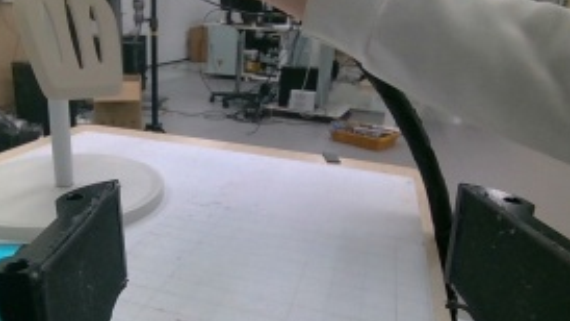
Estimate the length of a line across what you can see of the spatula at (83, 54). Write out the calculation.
Real size ≈ 6.9 cm
Edges: (32, 67), (119, 46)
Size in pixels = √((119 - 32)² + (67 - 46)²) = 89 px
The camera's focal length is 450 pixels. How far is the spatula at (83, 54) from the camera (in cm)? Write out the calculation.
Depth = focal length × real size / size in pixels = 450 × 6.9 / 89 = 34.9 cm
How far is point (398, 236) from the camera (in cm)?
43.4
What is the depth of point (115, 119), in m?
2.73
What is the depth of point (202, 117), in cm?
345.4
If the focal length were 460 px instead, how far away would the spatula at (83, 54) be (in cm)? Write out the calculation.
Depth = focal length × real size / size in pixels = 460 × 6.9 / 89 = 35.7 cm
